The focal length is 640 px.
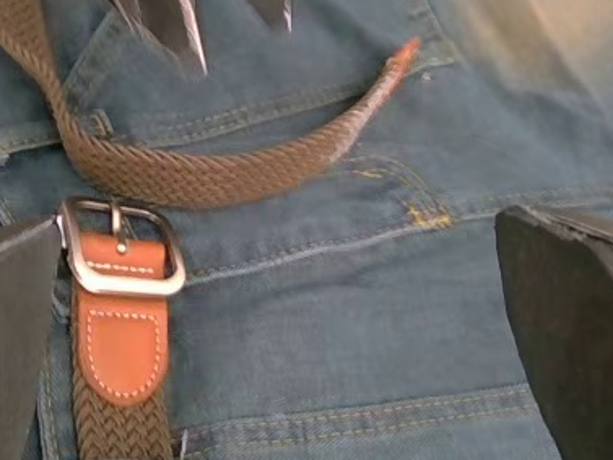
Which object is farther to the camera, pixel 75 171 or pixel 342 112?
pixel 342 112

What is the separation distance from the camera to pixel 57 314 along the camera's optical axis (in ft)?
0.650

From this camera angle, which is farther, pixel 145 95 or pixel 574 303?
pixel 145 95

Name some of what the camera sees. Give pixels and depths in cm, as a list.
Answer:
- braided belt (117,433): 18.6 cm
- buckle (117,252): 21.0 cm

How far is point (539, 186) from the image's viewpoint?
0.301 meters

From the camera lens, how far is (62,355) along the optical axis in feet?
0.635

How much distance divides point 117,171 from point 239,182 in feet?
0.149

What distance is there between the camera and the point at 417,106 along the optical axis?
11.98 inches

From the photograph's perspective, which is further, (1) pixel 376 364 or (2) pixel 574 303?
(1) pixel 376 364

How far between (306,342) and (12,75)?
154 millimetres

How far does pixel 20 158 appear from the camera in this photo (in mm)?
231

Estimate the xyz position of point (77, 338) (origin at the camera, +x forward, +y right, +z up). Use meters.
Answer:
(0.193, -0.070, -0.034)

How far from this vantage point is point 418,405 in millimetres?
233

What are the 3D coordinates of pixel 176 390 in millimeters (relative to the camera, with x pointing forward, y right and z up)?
(208, -43, -53)

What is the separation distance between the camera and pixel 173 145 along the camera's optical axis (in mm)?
255

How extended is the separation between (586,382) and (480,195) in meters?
0.215

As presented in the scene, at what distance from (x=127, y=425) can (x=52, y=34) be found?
16.7 centimetres

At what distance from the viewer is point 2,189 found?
0.224 metres
